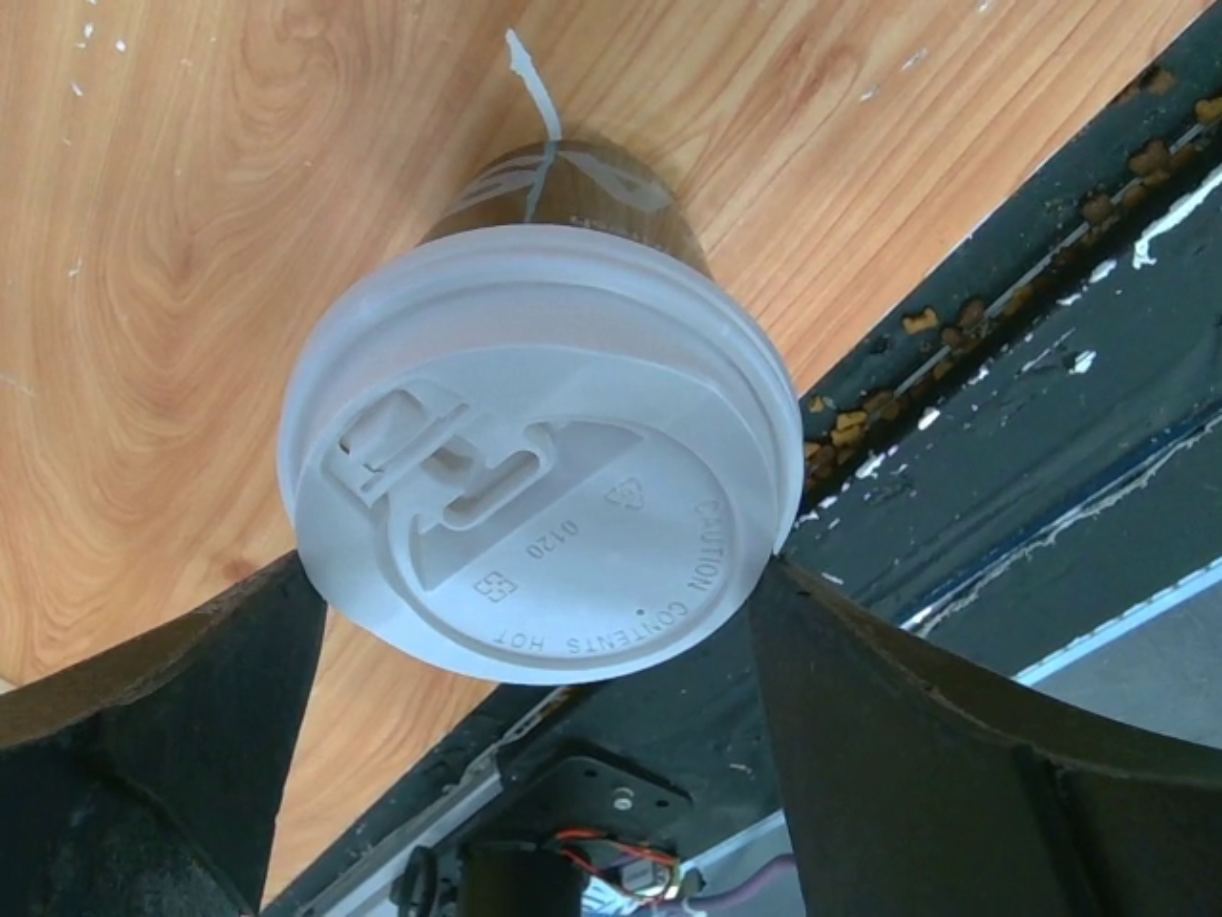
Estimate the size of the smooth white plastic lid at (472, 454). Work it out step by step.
Real size ≈ 8.3 cm
Endpoints: (279, 454), (800, 454)
Apparent size = 800 - 279 = 521 px
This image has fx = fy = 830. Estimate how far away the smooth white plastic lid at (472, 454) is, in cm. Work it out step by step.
Depth = focal length * real size / apparent size = 830 * 8.3 / 521 = 13.2 cm
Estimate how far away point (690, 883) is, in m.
0.441
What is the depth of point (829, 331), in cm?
23.2
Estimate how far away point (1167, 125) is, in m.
0.210
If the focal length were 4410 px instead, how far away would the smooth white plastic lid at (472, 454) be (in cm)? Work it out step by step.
Depth = focal length * real size / apparent size = 4410 * 8.3 / 521 = 70.3 cm
